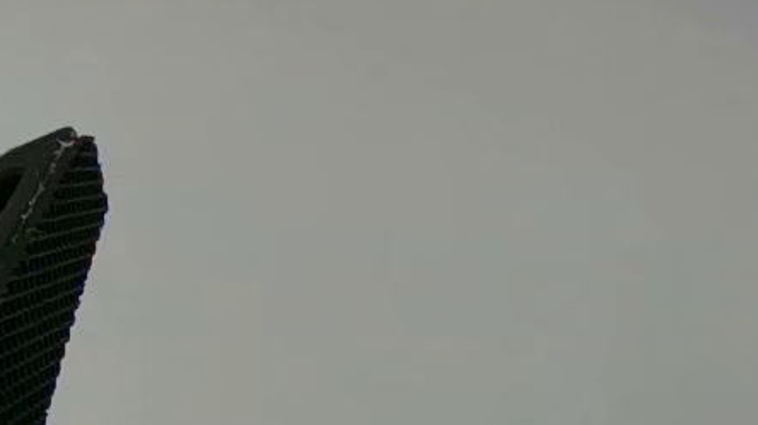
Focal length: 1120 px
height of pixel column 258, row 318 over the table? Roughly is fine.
Approximately 0 centimetres
